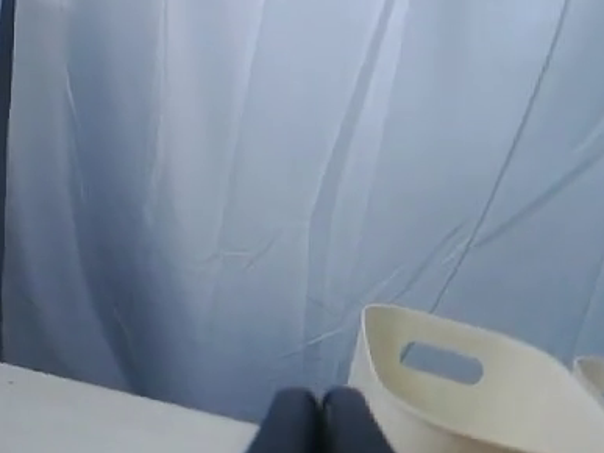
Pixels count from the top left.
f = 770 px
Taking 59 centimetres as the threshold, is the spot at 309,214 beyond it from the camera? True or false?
true

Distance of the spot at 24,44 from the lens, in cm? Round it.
86 centimetres

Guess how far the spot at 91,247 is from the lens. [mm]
889 millimetres

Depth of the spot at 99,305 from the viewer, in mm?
904 millimetres

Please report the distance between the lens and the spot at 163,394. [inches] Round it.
36 inches

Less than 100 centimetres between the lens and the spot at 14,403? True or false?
true

